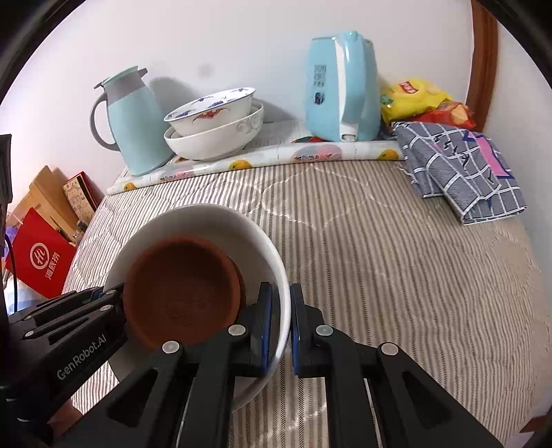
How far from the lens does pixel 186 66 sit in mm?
328

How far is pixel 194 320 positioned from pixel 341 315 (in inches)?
5.35

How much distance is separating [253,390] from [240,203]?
253mm

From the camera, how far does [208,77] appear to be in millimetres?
360

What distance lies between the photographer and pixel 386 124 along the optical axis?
0.346 m

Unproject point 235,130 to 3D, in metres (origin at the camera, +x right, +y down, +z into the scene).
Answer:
(-0.071, -0.163, 0.299)

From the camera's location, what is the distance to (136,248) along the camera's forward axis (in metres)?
0.121

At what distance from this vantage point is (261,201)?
0.965 feet

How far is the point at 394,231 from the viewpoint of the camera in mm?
237

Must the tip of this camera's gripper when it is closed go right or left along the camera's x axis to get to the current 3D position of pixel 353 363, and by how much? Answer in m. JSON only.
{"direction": "right", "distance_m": 0.023}

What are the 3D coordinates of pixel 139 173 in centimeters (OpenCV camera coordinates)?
(-31.8, -13.8, 38.6)

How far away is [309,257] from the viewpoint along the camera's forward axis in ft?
0.761

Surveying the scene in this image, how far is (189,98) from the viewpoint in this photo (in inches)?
15.49

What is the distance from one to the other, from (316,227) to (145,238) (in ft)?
0.620

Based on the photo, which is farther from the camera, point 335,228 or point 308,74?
point 308,74

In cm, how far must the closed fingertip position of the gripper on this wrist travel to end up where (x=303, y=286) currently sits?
8.7

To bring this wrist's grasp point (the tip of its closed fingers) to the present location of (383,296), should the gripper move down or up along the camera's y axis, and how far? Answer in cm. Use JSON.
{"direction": "down", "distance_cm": 2.6}

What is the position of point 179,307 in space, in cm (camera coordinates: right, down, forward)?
(-6.3, 4.5, 11.6)

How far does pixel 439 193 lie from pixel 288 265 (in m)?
0.251

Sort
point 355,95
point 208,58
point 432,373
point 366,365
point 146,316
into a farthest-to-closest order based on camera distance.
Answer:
1. point 208,58
2. point 355,95
3. point 432,373
4. point 146,316
5. point 366,365

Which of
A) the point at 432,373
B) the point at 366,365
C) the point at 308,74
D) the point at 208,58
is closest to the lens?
the point at 366,365

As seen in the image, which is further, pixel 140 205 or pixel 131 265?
pixel 140 205

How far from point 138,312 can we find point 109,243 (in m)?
0.294

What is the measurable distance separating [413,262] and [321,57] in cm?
33.6

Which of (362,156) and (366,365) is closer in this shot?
(366,365)

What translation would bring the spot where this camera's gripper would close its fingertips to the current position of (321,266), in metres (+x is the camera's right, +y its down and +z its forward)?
(0.043, -0.003, 0.094)

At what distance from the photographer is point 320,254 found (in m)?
0.232
